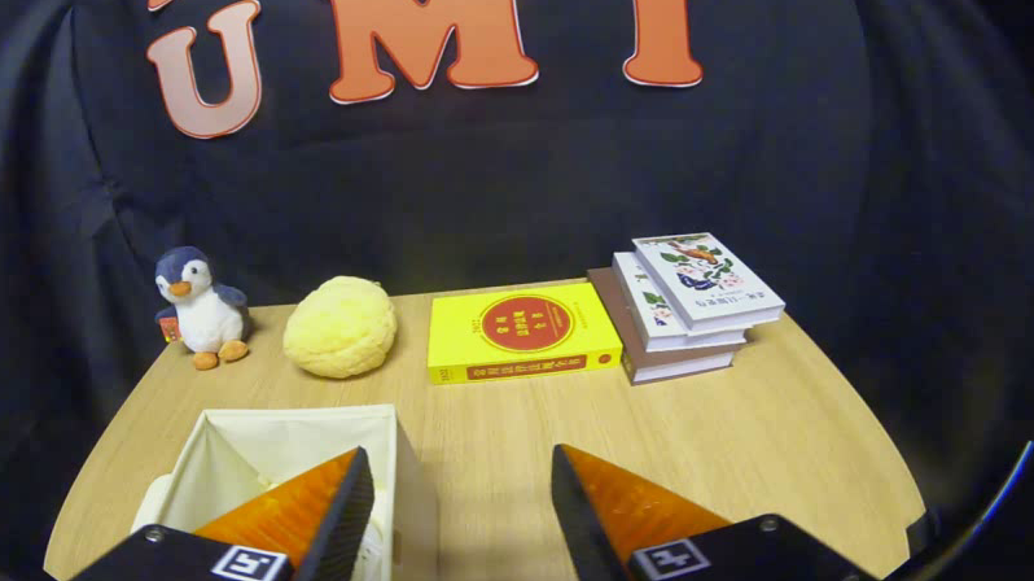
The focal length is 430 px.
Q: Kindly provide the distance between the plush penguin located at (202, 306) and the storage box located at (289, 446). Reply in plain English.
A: Best guess: 15.5 inches.
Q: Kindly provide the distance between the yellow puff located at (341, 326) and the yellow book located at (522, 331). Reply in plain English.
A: Best guess: 9.5 inches.
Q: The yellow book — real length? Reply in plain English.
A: It comes to about 10.0 inches.
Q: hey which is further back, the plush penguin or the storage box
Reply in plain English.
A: It would be the plush penguin.
